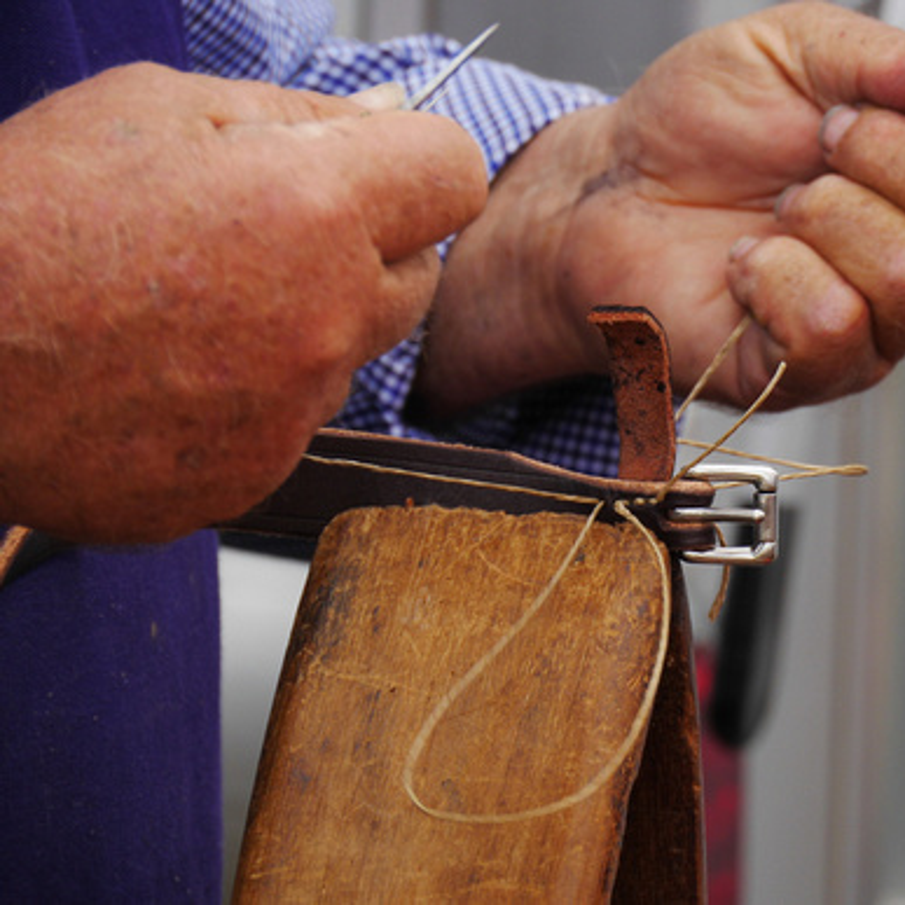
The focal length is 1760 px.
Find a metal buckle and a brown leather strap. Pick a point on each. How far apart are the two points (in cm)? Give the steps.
Metal buckle: at (737, 515), depth ≈ 41.5 cm
Brown leather strap: at (454, 487), depth ≈ 41.0 cm
Gap across the image ≈ 6.7 cm
Depth gap = 41.5 - 41.0 = 0.5 cm
Distance = sqrt(gap across the image^2 + depth gap^2) = sqrt(6.7^2 + 0.5^2) = 6.7 cm
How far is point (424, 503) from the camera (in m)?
0.411
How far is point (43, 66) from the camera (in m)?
0.435
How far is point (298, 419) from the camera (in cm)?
34.4
